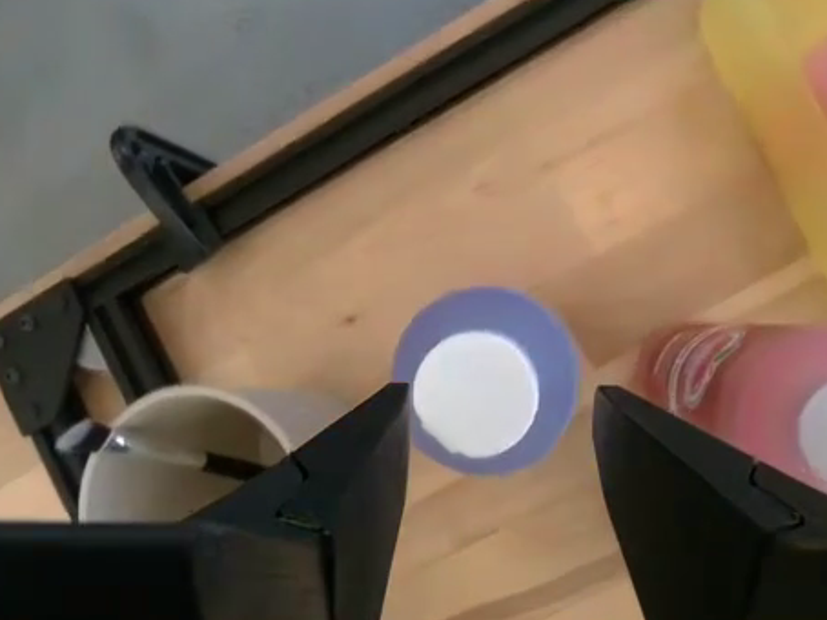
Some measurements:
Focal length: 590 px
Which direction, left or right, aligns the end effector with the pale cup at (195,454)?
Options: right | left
left
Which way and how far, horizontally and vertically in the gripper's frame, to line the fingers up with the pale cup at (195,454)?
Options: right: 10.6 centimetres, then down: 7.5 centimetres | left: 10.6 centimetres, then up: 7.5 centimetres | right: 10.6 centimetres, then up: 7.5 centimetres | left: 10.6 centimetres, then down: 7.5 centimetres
left: 10.6 centimetres, then down: 7.5 centimetres
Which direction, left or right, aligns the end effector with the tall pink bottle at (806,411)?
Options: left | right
right
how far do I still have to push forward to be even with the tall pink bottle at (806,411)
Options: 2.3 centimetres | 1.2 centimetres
2.3 centimetres
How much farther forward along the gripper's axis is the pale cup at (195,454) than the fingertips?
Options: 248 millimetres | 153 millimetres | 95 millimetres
95 millimetres
